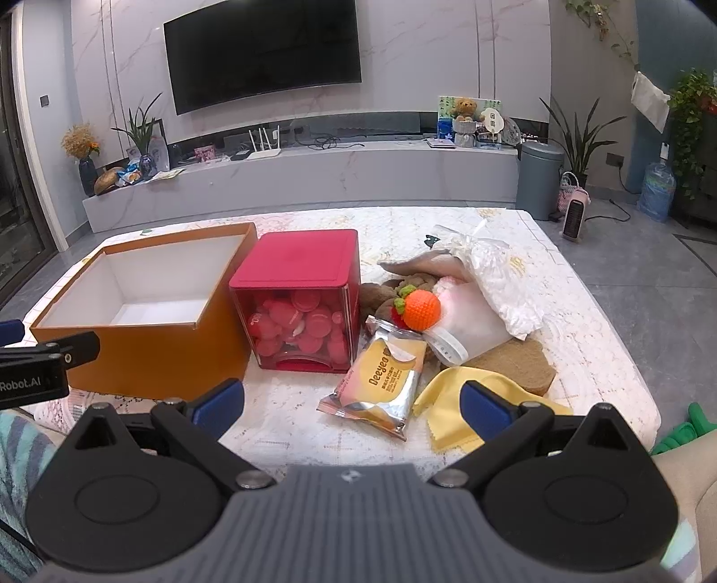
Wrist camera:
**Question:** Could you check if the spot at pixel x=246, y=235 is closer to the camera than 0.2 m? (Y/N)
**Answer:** N.

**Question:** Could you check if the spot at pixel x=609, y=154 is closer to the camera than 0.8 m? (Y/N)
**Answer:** N.

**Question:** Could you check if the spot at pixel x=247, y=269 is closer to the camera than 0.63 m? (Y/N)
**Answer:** Y.

